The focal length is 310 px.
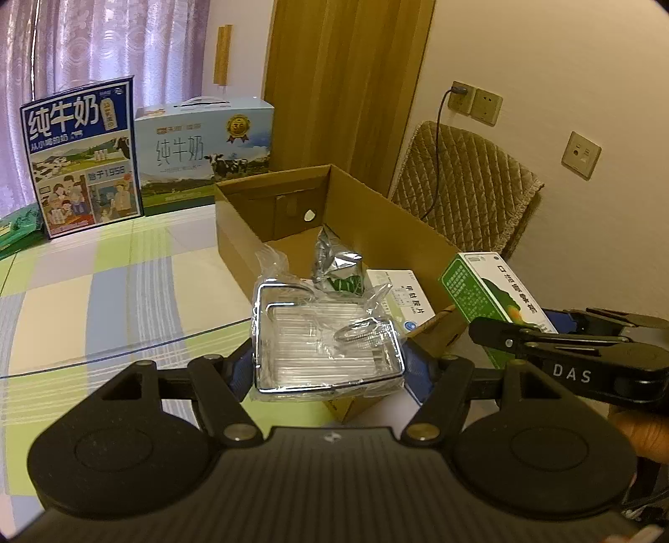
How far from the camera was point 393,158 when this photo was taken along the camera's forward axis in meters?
1.011

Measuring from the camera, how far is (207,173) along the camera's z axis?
56.1 centimetres

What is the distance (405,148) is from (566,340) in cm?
96.1

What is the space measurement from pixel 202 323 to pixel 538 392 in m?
0.391

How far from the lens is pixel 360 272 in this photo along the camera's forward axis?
421mm

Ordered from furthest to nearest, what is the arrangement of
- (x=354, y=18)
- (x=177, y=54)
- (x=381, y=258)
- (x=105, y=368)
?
(x=177, y=54), (x=354, y=18), (x=381, y=258), (x=105, y=368)

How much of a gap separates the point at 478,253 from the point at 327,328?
149 mm

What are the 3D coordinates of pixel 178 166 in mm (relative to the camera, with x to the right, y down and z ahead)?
(-293, -192, 520)

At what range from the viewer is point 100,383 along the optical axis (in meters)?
0.279

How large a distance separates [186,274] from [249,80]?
0.570m

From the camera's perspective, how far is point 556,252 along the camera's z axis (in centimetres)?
64.4

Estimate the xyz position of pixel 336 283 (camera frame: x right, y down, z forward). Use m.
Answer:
(0.004, 0.019, 0.375)

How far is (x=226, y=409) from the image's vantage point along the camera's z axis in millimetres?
68

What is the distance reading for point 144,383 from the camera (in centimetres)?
7.4

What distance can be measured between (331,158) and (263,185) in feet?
1.533

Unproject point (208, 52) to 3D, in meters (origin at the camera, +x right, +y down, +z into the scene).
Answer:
(-0.523, -0.898, 1.001)

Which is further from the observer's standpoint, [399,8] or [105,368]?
[399,8]

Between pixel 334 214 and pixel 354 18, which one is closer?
pixel 334 214

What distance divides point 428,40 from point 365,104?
1.058 feet

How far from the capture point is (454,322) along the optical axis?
1.067 ft

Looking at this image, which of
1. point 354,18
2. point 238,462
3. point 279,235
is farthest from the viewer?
point 354,18

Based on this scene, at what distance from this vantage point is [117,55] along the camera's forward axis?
33.89 inches

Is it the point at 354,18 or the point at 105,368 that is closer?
the point at 105,368
